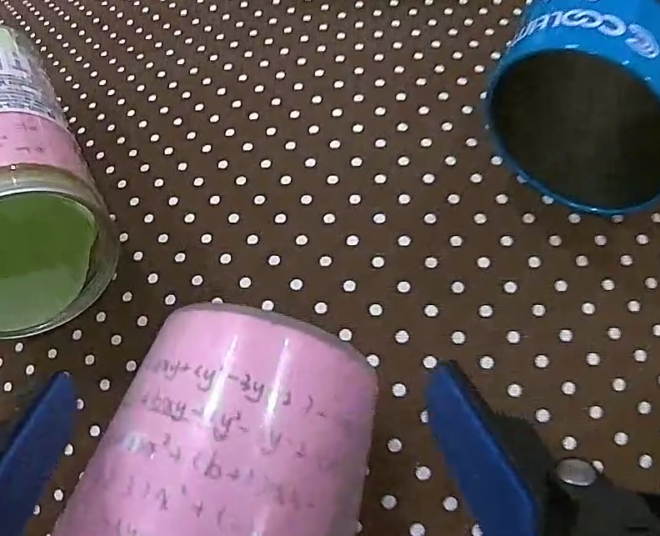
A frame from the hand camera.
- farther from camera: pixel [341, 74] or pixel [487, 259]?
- Pixel [341, 74]
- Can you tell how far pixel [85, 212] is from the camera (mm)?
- 146 mm
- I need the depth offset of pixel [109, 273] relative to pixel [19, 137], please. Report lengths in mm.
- 31 mm
